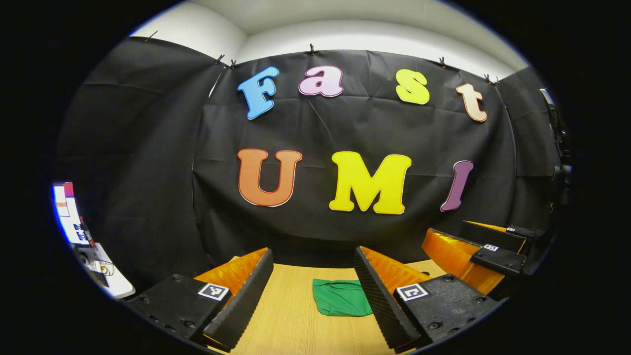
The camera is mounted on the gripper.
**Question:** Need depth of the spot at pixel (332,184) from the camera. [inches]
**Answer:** Maybe 24.2 in.

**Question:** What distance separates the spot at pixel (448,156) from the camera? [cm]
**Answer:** Somewhere near 53.9 cm.

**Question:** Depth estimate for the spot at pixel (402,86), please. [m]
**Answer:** Approximately 0.526 m.

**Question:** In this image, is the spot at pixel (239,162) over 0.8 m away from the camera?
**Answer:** No

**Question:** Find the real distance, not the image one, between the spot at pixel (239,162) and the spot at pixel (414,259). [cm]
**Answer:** Just about 102.9 cm.

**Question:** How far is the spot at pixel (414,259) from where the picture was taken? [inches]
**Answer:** Approximately 23.6 in.

